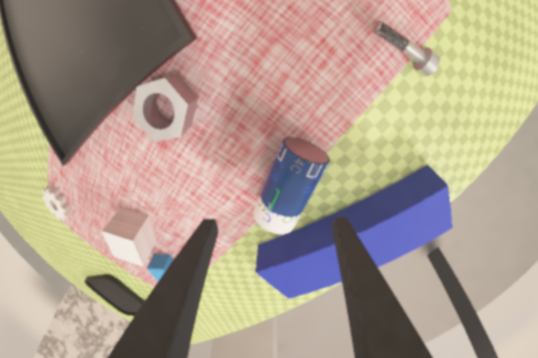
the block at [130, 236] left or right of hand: left
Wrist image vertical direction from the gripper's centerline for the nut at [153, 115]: up
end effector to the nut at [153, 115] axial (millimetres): 50
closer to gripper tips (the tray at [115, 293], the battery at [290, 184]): battery
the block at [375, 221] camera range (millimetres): 161
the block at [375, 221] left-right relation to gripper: right
